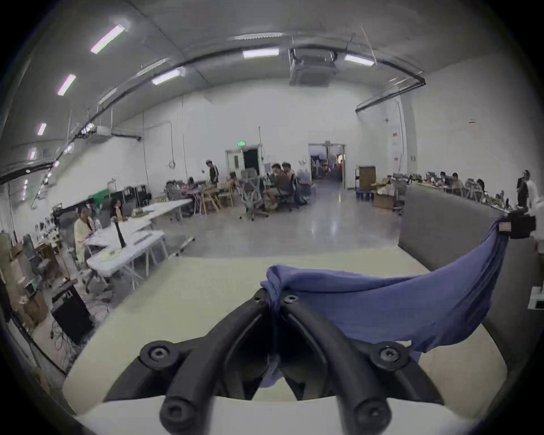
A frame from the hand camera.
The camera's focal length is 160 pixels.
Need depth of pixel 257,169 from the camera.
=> 655.7 centimeters.
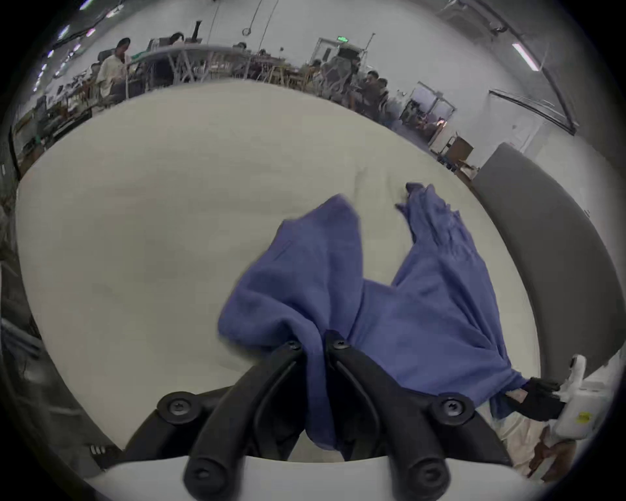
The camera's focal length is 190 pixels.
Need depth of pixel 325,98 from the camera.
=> 272.4 centimeters.
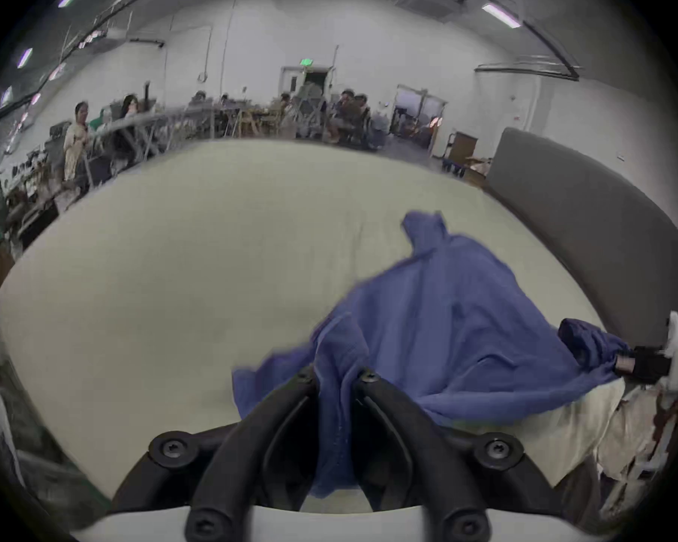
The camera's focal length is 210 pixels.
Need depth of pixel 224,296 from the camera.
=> 24.8 centimeters.
